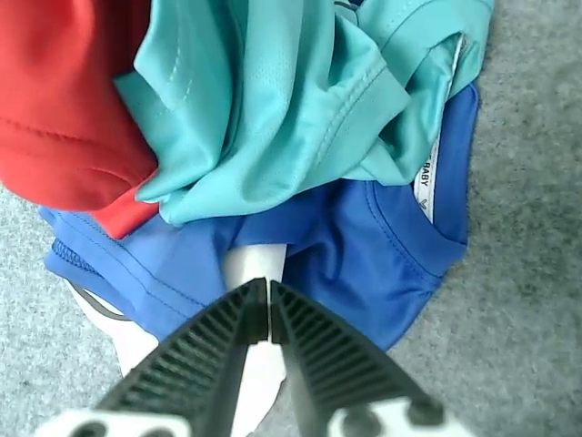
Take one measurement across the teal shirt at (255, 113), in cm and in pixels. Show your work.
True span ≈ 13.9 cm
Edge pixels: (131, 113), (442, 113)
Span in the image = 442 − 131 = 311 px
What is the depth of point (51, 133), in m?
0.125
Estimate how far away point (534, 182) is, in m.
0.210
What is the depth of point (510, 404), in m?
0.202
